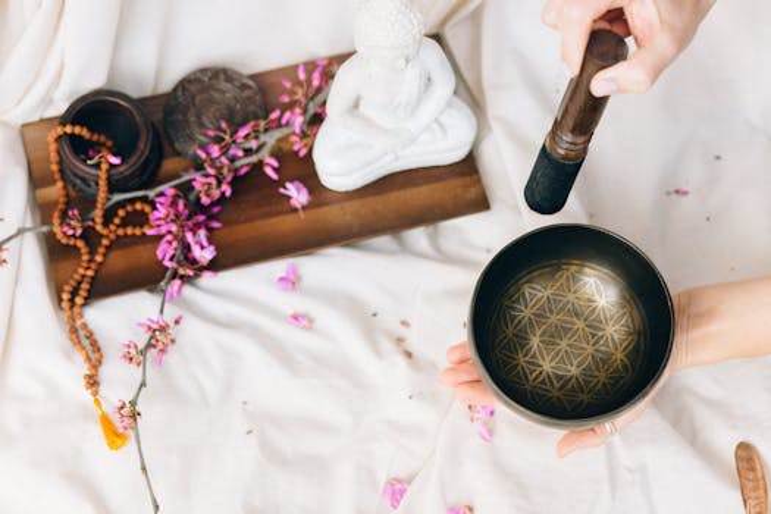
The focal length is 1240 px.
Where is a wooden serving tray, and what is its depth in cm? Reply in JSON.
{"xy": [265, 206], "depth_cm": 98.6}
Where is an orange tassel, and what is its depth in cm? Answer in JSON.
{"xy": [110, 429], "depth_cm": 93.8}
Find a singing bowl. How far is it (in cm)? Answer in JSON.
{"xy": [570, 326], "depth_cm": 91.1}
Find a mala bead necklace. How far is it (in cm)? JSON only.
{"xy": [90, 263], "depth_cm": 97.4}
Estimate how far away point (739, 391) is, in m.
0.948
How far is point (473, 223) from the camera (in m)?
1.010
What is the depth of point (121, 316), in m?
0.982
